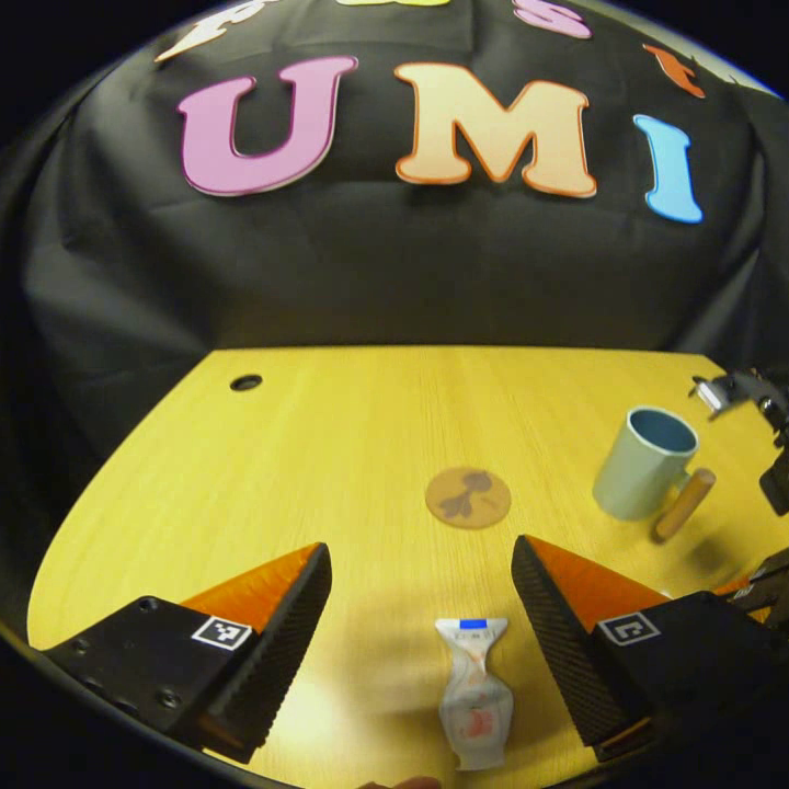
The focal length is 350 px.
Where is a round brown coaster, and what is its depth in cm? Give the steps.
Location: (466, 494)
Endpoints: (425, 498), (510, 498)
Apparent size = 510 - 425 = 85 px
Physical size ≈ 8.2 cm
Distance = focal length × physical size / apparent size = 350 × 8.2 / 85 = 33.8 cm
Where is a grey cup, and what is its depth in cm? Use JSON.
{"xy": [626, 496], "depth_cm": 27.7}
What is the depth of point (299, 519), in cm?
28.6
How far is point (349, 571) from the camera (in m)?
0.243
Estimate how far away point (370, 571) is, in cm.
24.5
